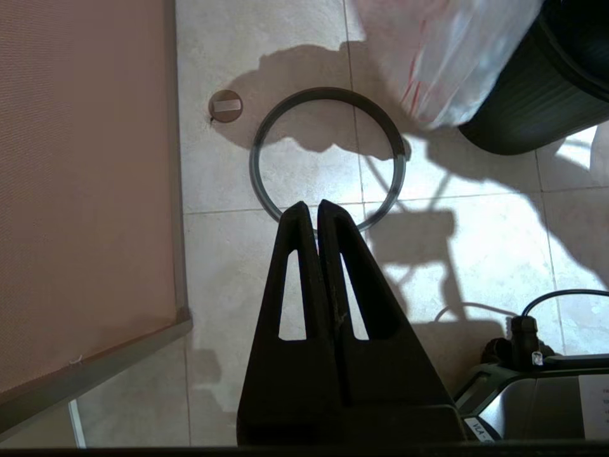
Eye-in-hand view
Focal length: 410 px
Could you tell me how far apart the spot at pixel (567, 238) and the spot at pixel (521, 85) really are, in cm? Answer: approx 32.6 cm
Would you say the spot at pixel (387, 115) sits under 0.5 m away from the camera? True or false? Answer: False.
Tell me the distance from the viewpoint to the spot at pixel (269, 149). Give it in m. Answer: Depth: 0.700 m.
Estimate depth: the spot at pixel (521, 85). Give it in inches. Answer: About 20.6 in.
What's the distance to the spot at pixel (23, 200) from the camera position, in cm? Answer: I'd say 26.4 cm.
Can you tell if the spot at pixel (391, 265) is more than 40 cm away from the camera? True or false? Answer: True.
